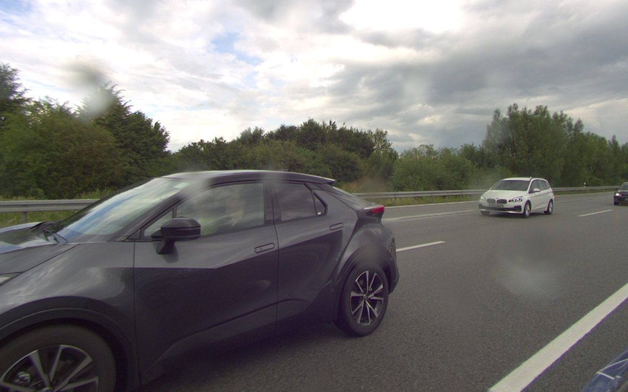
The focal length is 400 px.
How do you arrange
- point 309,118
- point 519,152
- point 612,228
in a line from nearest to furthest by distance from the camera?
point 612,228, point 519,152, point 309,118

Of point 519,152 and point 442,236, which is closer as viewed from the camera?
point 442,236

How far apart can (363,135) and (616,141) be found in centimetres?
4381

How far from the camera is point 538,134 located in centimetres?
4532

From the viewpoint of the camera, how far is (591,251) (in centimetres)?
859

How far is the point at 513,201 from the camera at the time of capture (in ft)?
53.4

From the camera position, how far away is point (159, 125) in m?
31.7

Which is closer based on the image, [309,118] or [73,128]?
[73,128]

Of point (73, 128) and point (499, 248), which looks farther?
point (73, 128)

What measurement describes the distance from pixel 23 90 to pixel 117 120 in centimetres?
798

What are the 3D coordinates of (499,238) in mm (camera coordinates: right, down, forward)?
(4543, 1001, 10131)

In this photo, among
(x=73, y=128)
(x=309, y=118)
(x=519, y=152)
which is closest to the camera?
(x=73, y=128)

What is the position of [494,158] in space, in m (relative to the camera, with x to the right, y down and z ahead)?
(18.44, -3.71, 41.84)

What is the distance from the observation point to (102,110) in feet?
90.4

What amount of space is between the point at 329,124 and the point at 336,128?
174 inches

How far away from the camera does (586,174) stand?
177 ft

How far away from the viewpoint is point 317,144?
64233mm

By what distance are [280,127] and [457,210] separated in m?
58.6

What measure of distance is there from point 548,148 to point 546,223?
1410 inches

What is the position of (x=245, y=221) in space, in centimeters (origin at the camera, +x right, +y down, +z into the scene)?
(-75, 27, 426)

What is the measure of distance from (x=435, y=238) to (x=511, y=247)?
67.9 inches

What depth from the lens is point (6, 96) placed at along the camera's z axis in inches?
1043

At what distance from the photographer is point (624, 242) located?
9733 mm
